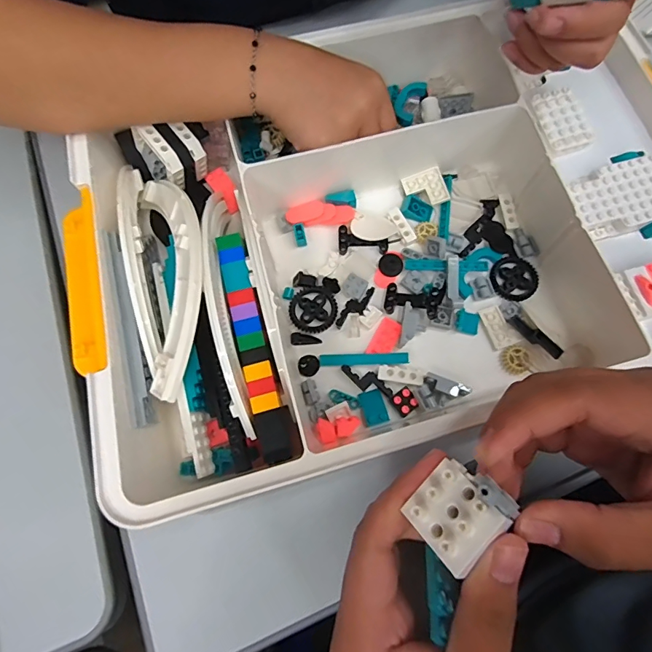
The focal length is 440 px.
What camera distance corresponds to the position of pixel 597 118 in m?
0.308

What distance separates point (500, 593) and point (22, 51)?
366 mm

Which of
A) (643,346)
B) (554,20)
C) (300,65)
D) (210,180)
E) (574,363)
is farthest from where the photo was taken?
(210,180)

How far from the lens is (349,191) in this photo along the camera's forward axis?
34.7 centimetres

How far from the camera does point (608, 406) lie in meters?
0.166

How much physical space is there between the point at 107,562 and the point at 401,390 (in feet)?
0.721

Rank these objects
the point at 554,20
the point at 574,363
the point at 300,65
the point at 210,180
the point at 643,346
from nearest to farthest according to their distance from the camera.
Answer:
the point at 554,20 < the point at 643,346 < the point at 300,65 < the point at 574,363 < the point at 210,180

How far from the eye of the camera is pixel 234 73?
0.273 meters

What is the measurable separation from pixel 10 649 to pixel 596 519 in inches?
13.58

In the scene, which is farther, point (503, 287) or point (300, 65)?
point (503, 287)

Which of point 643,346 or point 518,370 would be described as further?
point 518,370

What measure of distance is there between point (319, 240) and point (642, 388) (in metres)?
0.238

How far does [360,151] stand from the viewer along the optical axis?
35.9cm

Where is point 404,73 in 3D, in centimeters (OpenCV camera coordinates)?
(6.7, -21.5, 35.5)

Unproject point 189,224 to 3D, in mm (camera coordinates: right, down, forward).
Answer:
(-87, -67, 286)

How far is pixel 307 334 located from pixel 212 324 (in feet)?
0.269

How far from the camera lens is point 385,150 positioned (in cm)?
36.1

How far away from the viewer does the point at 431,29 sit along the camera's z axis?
12.85 inches

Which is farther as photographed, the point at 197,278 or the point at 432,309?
the point at 432,309

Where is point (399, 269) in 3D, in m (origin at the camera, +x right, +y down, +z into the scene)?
(0.058, -0.045, 0.337)

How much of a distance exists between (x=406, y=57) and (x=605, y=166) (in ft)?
0.583

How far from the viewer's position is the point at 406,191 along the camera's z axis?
353 millimetres

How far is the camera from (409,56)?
1.126 feet
